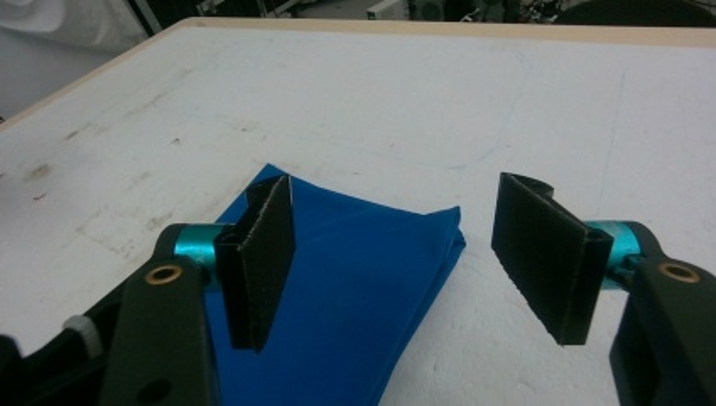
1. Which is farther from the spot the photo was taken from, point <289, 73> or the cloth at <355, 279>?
point <289, 73>
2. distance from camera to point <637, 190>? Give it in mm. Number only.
219
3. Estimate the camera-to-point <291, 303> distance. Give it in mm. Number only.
212
